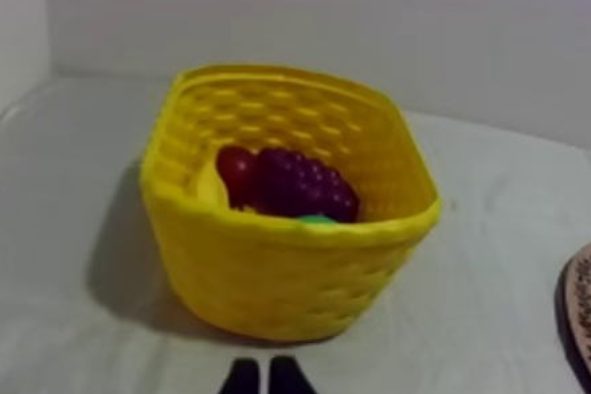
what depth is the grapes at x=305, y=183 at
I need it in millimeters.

429mm or so.

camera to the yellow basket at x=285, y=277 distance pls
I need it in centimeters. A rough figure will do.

About 31cm.

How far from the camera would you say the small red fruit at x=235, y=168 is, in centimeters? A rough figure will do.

Around 45cm.

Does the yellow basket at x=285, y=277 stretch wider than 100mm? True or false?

true

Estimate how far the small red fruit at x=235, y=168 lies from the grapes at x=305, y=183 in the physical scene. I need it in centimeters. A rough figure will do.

Around 6cm, point to point.

